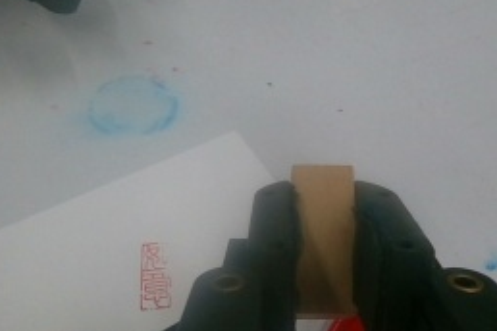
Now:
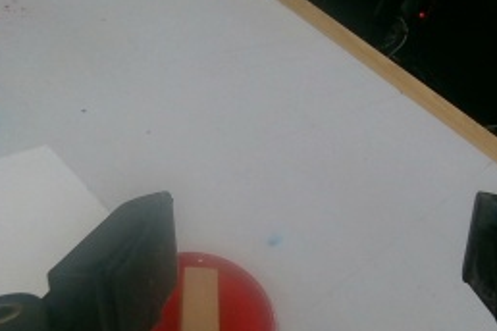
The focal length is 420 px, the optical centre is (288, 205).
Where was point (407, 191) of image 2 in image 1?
out of view
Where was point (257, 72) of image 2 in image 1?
[462, 17]
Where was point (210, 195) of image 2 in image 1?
[414, 197]
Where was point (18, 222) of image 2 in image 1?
[214, 228]
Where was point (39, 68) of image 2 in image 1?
[222, 31]
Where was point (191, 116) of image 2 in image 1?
[387, 86]
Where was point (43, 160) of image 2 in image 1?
[233, 150]
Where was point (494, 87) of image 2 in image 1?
out of view
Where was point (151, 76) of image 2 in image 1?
[338, 32]
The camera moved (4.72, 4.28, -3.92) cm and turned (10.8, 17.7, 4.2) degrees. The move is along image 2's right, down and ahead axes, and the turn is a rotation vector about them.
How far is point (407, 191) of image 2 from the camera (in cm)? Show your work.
Match in image 1: out of view, so can't triangulate
Depth ≈ 33.9 cm
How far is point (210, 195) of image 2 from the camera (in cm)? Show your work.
Match in image 1: (414, 197)
Lens distortion: small
Corrected for the turn = (414, 197) rotated by (-10.8, -17.7, -4.2) degrees = (283, 272)
Disparity in y = 272 − 195 = 77 px
Pixels from centre = 272 − 205 = 67 px
Depth = (focal length × move down − pixels from centre × move ahead) ÷ disparity = (420 × 4.28 − 67 × (-3.92)) ÷ 77 = (1797.6 − (-262.64)) ÷ 77 = 2060.24 ÷ 77 = 26.8 cm
